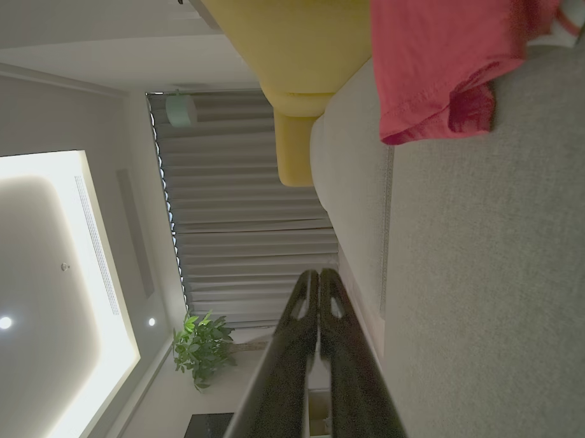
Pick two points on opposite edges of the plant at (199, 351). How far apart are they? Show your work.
Actual span ≈ 59.8 cm
Endpoints: (174, 356), (230, 347)
Span in pixels = √((230 − 174)² + (356 − 347)²) = 57 px
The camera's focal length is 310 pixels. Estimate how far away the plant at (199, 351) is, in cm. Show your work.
Distance = focal length × actual span ÷ span in pixels = 310 × 59.8 ÷ 57 = 325.2 cm
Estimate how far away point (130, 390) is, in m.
3.26
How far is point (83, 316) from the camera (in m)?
2.83
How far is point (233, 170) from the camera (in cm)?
359.5
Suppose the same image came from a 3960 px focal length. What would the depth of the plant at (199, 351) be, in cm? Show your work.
Distance = focal length × actual span ÷ span in pixels = 3960 × 59.8 ÷ 57 = 4154.5 cm
